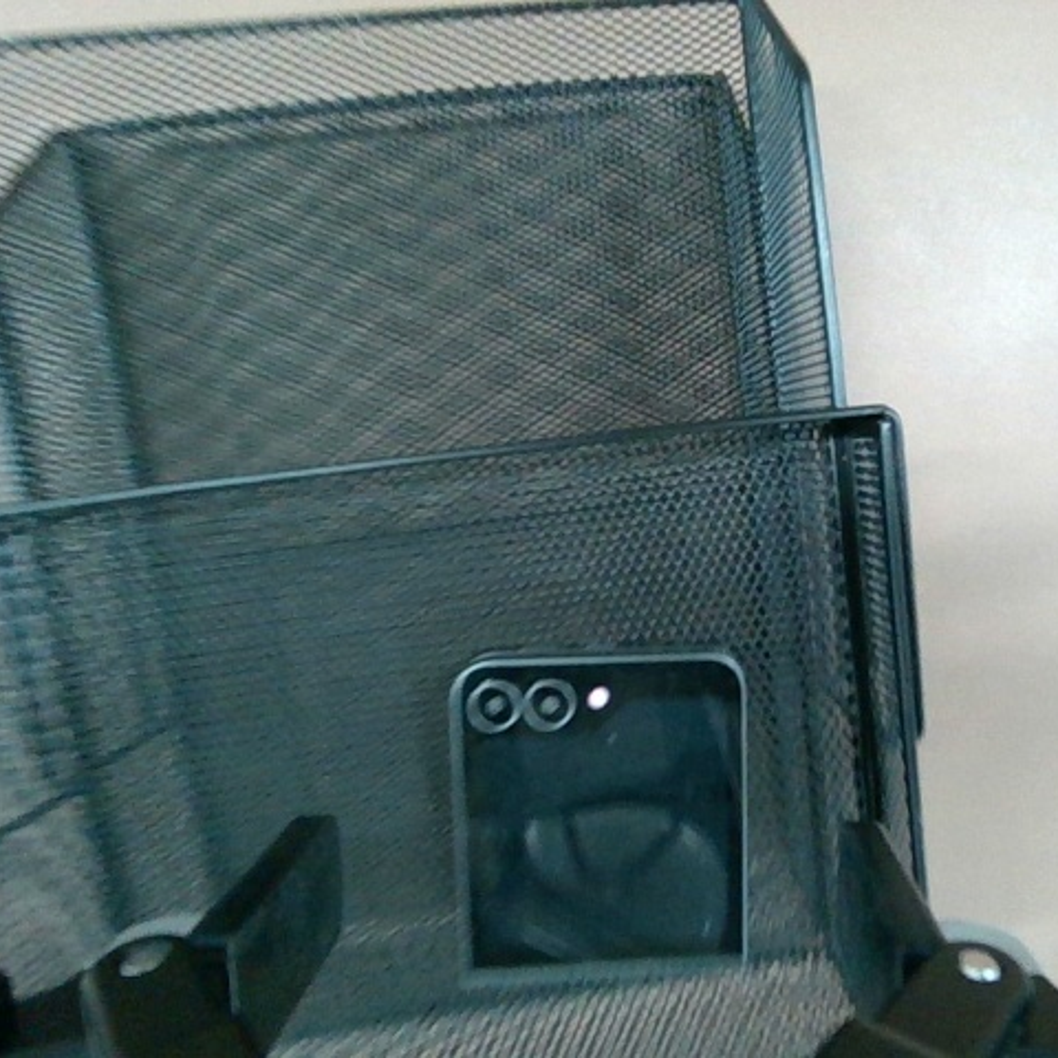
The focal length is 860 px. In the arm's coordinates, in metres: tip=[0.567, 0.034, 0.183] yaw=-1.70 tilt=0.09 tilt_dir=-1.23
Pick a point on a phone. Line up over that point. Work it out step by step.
Phone: at (596, 765)
Spot straight below the gripper: (592, 760)
Error right in the picture ≈ 0.001 m
Error up in the picture ≈ -0.002 m
Picture right, in the arm's axes = (cos(yaw), sin(yaw)) = (cos(-1.70), sin(-1.70)) = (-0.129, -0.992)
Picture up, in the arm's axes = (-sin(yaw), cos(yaw)) = (0.992, -0.129)
Move = error right × picture right + error up × picture up = 0.001 × (-0.129, -0.992) + (-0.002) × (0.992, -0.129) = (-0.002, -0.001) m
Target = tip + move = (0.567, 0.034) + (-0.002, -0.001) = (0.565, 0.033) m
Length of the move = √((-0.002)² + (-0.001)²) = 0.002 m
Lined up to begin with (within 0.02 m)? 0.002 < 0.02, so yes
